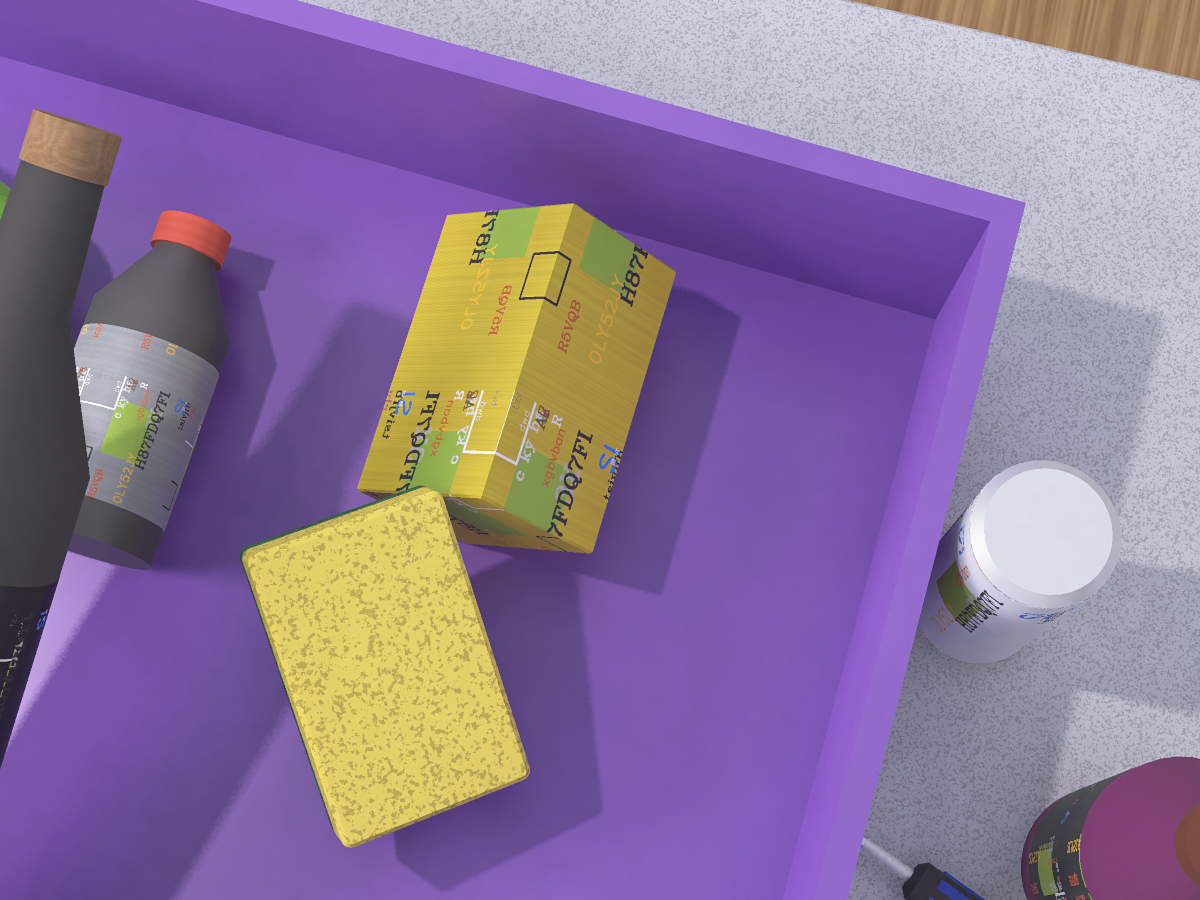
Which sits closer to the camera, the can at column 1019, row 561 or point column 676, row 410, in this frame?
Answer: the can at column 1019, row 561
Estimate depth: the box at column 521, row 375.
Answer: Looks like 78.4 cm.
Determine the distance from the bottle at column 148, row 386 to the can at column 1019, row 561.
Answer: About 33.8 cm apart.
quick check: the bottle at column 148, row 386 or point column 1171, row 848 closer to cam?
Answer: Point column 1171, row 848 is in front.
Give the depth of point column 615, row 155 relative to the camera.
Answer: Roughly 82.1 cm from the viewpoint.
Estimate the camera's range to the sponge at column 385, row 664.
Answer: That's 76.8 cm.
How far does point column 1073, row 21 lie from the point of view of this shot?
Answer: 169.7 cm from the camera.
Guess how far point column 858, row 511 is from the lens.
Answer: It's 87.0 cm away.
